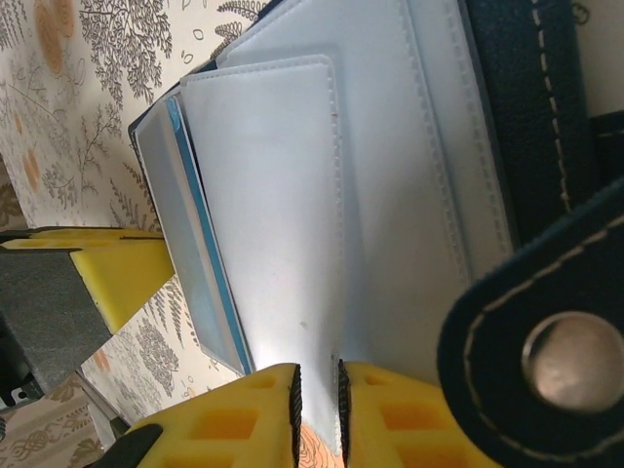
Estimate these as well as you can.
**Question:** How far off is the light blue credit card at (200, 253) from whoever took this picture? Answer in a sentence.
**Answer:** The estimated depth of the light blue credit card at (200, 253) from the camera is 13.1 cm.

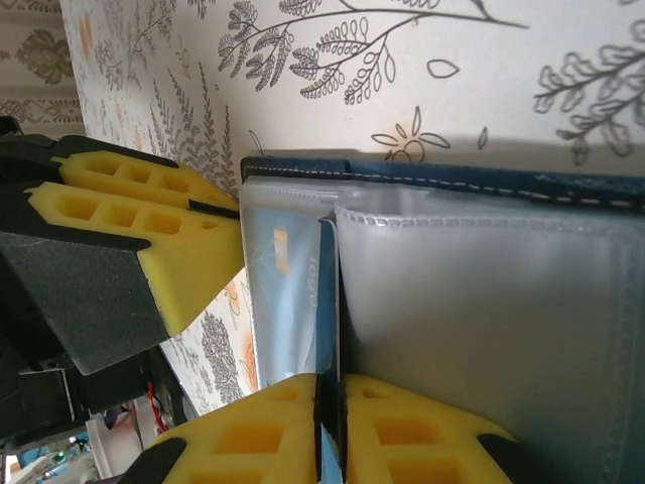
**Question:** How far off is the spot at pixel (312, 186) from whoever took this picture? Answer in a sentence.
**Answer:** The estimated depth of the spot at pixel (312, 186) from the camera is 9.5 cm.

